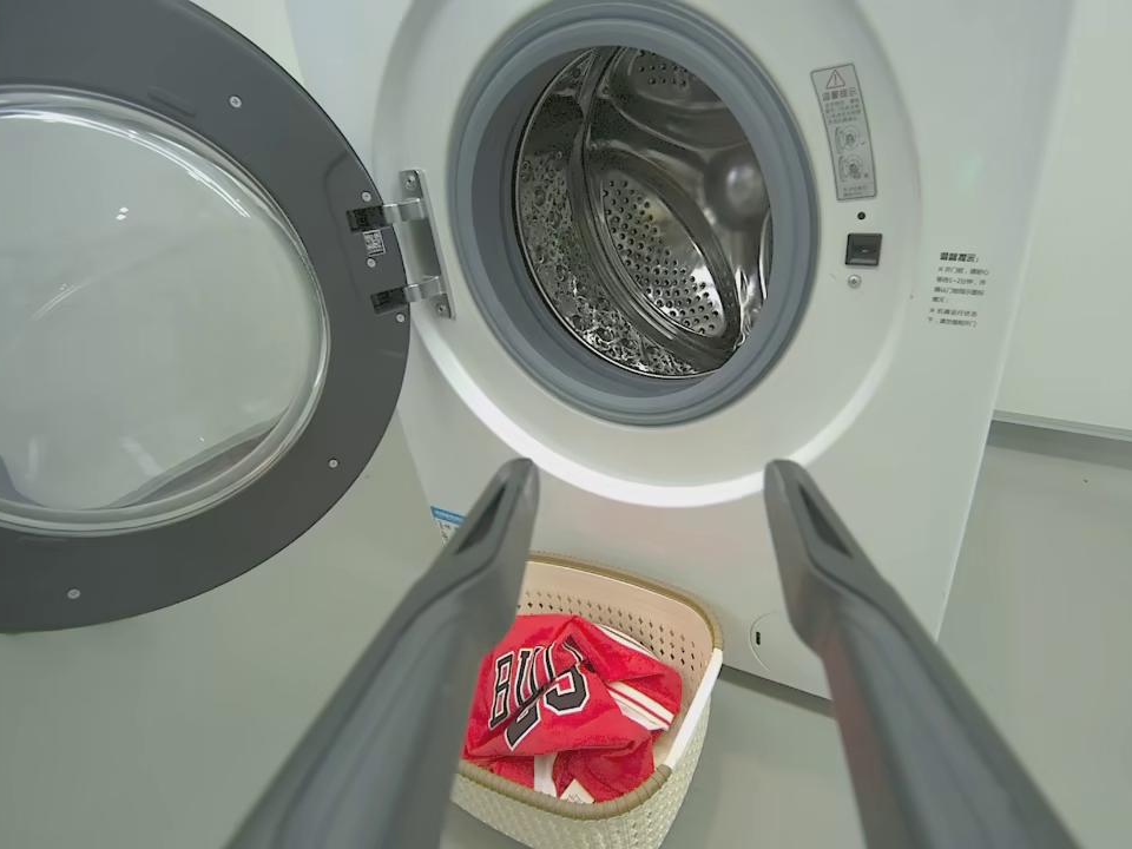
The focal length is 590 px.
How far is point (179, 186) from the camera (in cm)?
34.0
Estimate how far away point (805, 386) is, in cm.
40.7
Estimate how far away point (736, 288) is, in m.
0.751
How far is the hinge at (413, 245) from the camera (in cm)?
47.8
